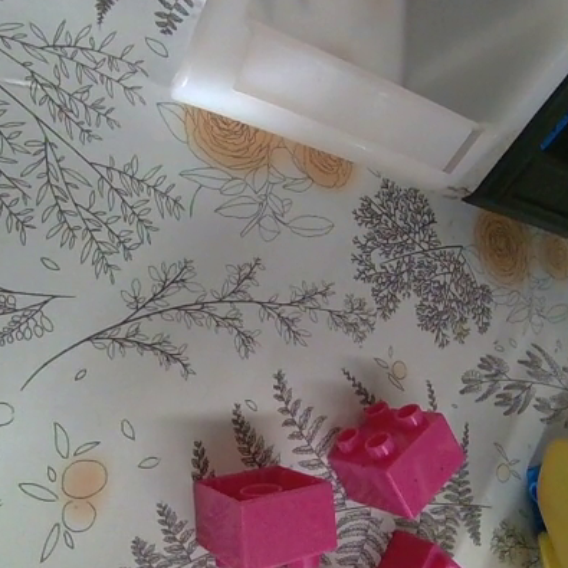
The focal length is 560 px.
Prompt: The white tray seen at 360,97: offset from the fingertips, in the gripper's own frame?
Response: 3.3 cm right, 4.4 cm up and 11.5 cm forward.

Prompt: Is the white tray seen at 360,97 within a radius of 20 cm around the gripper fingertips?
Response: Yes.

